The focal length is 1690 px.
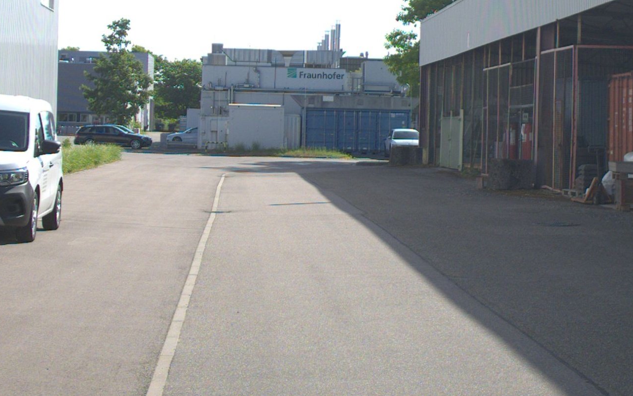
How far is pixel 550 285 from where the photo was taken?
641 inches

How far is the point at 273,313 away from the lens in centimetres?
1414

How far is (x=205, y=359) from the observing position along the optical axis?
37.7ft

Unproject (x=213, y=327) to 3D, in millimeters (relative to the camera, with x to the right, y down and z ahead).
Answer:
(-803, 1005, 13255)

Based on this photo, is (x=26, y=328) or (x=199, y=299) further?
(x=199, y=299)

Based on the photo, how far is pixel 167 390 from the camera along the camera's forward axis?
33.5ft

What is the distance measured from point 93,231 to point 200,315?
9.28m

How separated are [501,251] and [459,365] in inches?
374

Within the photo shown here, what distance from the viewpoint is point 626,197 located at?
3274 cm

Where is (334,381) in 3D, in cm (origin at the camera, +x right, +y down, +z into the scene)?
(11, 112, 1040)

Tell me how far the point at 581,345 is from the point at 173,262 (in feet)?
25.6

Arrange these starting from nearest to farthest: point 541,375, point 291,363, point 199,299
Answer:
point 541,375
point 291,363
point 199,299

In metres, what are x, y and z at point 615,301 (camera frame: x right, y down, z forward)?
(2.60, 0.90, 14.79)

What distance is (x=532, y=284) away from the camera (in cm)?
1635

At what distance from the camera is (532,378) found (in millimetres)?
10289

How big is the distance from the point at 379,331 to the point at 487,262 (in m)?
6.25

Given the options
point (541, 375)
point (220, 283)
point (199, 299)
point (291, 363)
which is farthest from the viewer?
point (220, 283)

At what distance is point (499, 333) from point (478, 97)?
44.5 metres

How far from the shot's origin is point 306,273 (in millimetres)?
17755

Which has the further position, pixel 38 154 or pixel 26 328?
pixel 38 154

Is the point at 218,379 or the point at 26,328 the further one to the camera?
the point at 26,328

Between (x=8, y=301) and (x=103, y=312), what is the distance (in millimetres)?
966

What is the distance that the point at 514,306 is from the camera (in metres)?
14.5
